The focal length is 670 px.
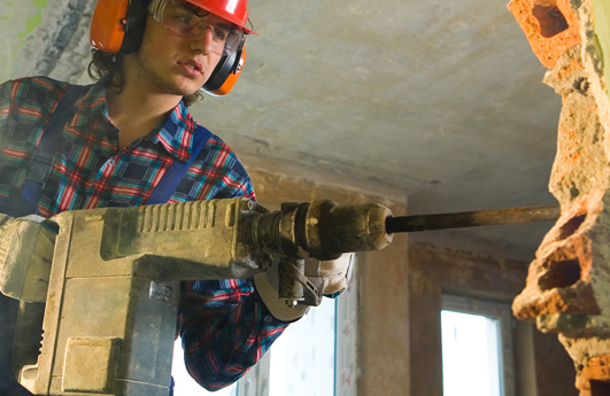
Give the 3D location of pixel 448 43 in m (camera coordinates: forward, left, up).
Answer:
(3.10, -0.66, 0.71)

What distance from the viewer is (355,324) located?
4.47m

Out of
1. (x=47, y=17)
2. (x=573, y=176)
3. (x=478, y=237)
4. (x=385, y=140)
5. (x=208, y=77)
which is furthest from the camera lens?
(x=478, y=237)

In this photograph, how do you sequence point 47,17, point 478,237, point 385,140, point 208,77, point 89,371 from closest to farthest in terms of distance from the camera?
point 89,371 < point 208,77 < point 47,17 < point 385,140 < point 478,237

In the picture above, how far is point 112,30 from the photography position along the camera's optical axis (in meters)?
1.70

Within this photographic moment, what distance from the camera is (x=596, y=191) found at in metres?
0.90

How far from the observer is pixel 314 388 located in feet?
14.3

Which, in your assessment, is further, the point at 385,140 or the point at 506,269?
the point at 506,269

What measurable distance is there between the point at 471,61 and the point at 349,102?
716 mm

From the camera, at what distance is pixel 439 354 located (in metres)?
5.65

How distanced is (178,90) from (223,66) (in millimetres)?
203

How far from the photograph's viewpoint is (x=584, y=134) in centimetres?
96

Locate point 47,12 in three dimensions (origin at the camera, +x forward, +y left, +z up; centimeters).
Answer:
(281, 111, 80)

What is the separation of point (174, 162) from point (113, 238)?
42 centimetres

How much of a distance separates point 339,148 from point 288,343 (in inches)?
51.7

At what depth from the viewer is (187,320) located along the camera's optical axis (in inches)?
66.9

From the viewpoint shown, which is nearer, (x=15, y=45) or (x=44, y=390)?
(x=44, y=390)

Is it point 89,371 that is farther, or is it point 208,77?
point 208,77

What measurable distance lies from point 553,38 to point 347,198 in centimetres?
373

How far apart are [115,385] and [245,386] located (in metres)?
2.94

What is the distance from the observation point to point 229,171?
1766 millimetres

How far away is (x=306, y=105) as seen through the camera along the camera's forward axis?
3.72m

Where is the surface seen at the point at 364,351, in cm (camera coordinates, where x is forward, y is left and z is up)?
(444, -39, -101)
